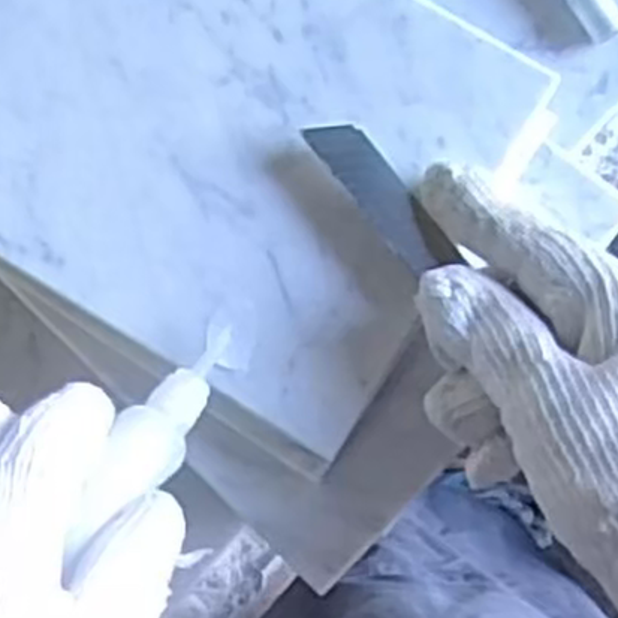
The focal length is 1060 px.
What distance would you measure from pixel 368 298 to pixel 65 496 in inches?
4.88

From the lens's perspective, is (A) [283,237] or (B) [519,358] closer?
(B) [519,358]

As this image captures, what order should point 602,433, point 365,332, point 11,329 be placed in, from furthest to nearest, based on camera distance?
point 11,329, point 365,332, point 602,433

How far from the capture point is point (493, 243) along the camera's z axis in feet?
1.103

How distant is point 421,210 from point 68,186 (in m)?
0.121

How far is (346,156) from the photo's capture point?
353mm

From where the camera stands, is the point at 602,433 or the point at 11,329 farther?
the point at 11,329

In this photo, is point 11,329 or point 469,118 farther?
point 11,329

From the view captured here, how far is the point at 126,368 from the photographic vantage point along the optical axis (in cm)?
37.2

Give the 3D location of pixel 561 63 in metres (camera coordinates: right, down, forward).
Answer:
(0.106, -0.103, 0.444)

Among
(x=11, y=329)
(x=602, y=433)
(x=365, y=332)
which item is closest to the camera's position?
(x=602, y=433)

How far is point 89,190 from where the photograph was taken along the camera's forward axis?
36.2cm

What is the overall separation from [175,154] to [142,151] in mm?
11

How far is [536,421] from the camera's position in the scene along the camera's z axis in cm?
31.5

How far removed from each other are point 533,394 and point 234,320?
10.4 centimetres

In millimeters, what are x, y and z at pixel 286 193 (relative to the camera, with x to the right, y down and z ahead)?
(-8, -40, 362)

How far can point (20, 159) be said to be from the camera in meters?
0.362

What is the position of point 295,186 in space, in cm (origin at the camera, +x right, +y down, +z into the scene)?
(-0.5, -4.2, 36.0)

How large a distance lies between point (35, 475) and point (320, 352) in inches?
4.56

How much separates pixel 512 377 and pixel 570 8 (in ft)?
0.627

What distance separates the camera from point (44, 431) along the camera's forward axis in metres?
0.291

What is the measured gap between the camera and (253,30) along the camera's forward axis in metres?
0.364

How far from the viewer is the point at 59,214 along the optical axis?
362mm
